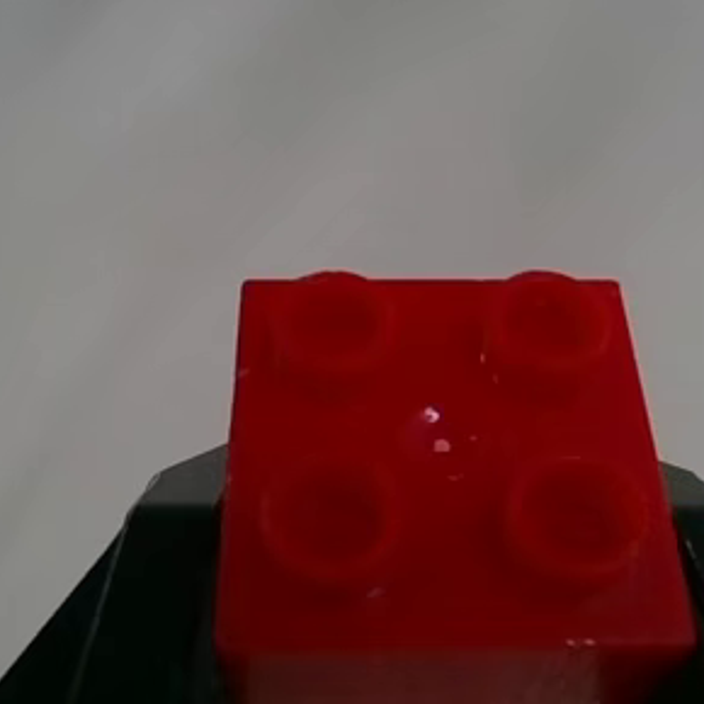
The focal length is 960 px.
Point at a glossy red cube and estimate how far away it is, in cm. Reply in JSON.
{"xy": [455, 603], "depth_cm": 6.4}
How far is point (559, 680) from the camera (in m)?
0.067
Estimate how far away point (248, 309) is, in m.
0.080
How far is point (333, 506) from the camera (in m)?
0.067
